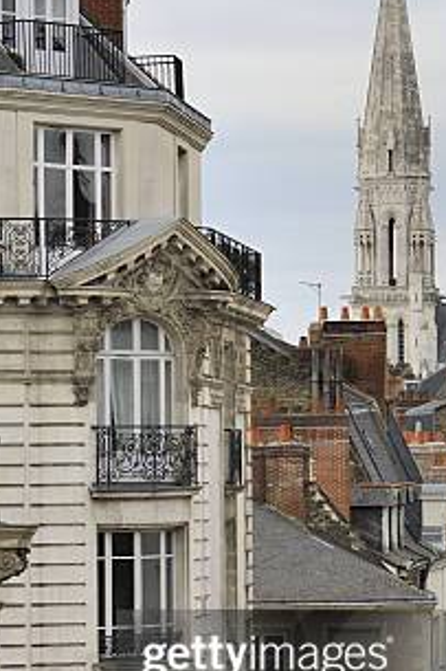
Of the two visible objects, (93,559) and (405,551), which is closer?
(93,559)

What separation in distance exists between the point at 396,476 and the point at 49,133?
101ft

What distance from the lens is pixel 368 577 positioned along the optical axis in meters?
53.5

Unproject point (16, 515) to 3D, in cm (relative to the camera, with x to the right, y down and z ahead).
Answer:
(-242, 211, 3688)

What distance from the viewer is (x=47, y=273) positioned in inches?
1476

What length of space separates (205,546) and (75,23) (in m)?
7.03

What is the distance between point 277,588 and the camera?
52.5m

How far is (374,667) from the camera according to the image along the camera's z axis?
53.9 m

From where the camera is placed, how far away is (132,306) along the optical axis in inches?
1474

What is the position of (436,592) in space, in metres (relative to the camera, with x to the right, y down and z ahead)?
(4.54, 5.47, 66.97)

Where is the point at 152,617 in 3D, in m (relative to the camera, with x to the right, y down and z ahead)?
(-0.85, 3.41, 38.12)

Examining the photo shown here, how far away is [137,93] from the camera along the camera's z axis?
3866 centimetres

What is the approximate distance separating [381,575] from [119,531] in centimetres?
1634

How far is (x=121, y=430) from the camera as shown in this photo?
124 ft

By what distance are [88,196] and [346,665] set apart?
57.4ft

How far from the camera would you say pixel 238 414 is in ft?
140

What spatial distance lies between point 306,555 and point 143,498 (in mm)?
16162

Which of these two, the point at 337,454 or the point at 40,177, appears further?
the point at 337,454

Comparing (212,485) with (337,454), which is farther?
(337,454)

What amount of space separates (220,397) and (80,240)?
3.65 metres

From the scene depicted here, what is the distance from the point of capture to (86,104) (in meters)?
38.1
